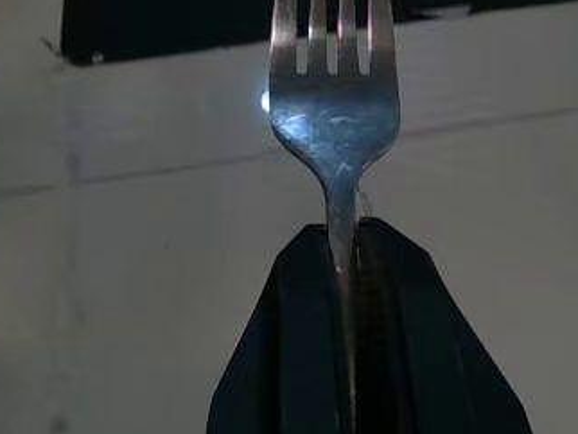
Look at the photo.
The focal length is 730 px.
Please give distance of point <87, 402> from the silver fork at pixel <338, 72>.
[A] 1462 mm [B] 2856 mm [C] 5577 mm [D] 749 mm
[D]
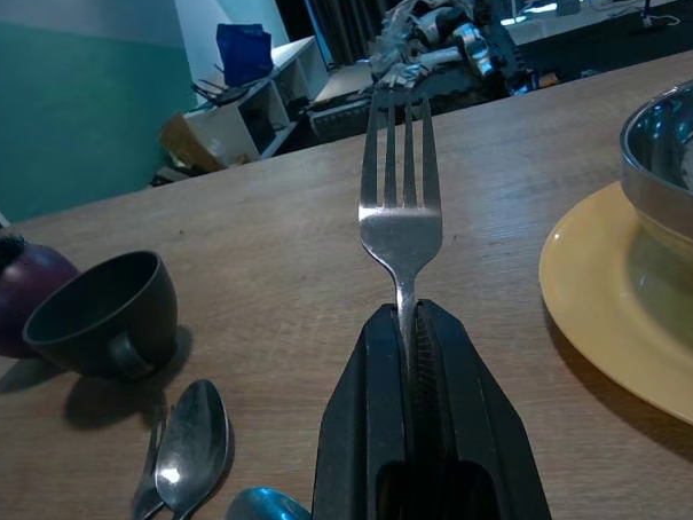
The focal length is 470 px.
Please give distance of point <26, 390> from point <131, 395>.
[A] 28 mm [B] 104 mm [C] 54 mm
[B]
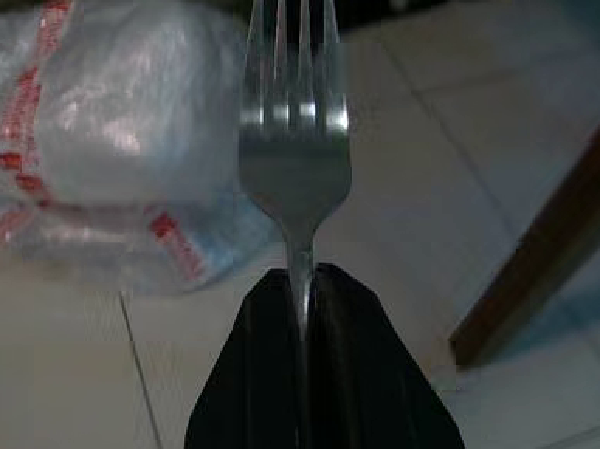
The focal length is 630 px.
Please give distance of point <11, 158> from the metal fork at pixel <295, 109>.
[A] 1207 mm [B] 630 mm [C] 4430 mm [D] 2312 mm
[B]
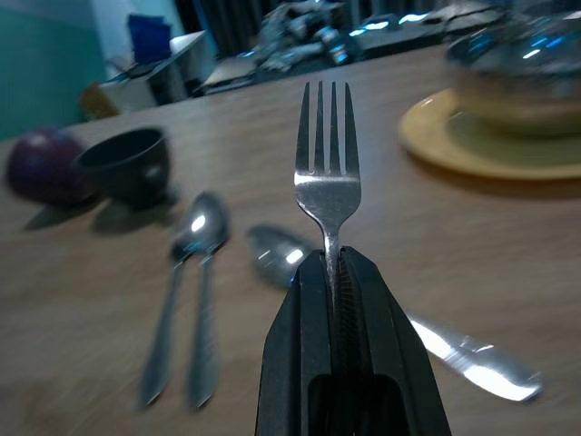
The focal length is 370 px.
Please give distance of the fork at pixel <328, 176> from point <252, 311>.
[A] 113 mm [B] 60 mm
[A]
